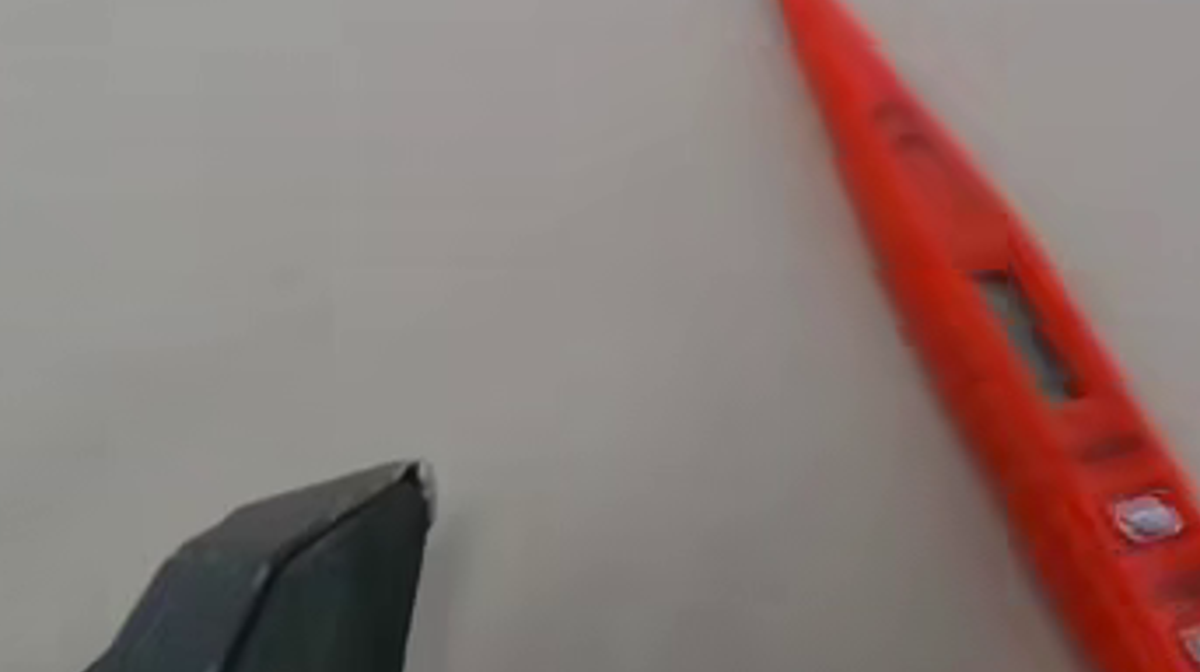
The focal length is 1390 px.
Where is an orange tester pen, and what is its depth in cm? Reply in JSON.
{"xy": [1152, 596], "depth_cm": 13.2}
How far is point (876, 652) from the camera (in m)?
0.127
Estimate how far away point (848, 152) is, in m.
0.156
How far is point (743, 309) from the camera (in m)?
0.142
